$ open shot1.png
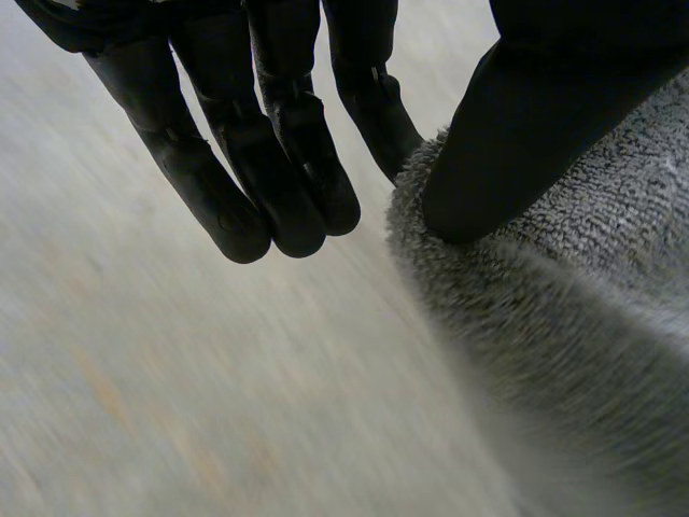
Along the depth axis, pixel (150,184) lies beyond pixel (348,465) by 3.9 inches.
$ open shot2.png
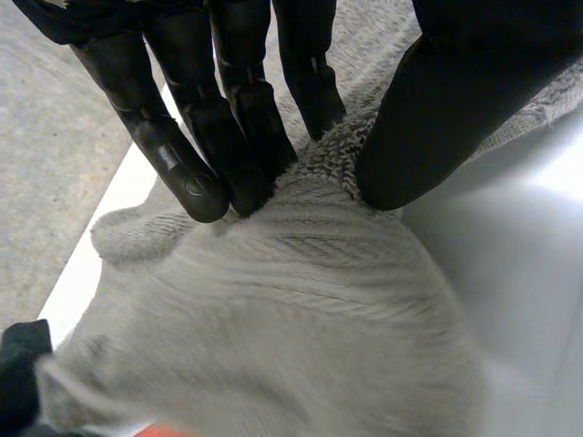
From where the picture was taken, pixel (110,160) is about 19.8 inches away.
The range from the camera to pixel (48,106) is 17.7 inches.
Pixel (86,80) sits 18.6 inches from the camera.
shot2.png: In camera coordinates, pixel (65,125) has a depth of 18.3 inches.
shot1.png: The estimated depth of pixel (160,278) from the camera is 21.7 inches.
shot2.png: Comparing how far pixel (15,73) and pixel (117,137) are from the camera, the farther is pixel (117,137).
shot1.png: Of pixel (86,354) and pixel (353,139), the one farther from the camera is pixel (353,139).
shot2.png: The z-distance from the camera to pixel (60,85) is 17.9 inches.
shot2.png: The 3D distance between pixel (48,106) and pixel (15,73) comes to 1.8 inches.
